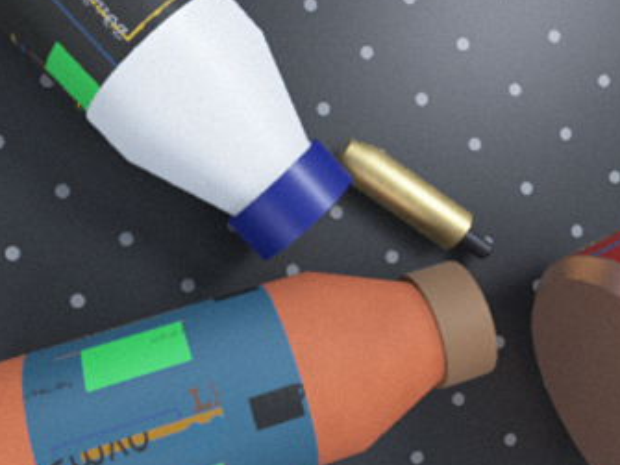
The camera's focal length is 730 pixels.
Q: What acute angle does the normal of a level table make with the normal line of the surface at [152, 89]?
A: 24°
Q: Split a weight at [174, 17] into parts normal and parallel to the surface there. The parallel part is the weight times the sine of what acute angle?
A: 12°
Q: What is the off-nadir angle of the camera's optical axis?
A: 12°
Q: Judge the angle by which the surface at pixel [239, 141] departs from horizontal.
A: 21°
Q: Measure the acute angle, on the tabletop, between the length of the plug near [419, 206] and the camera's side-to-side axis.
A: 33°
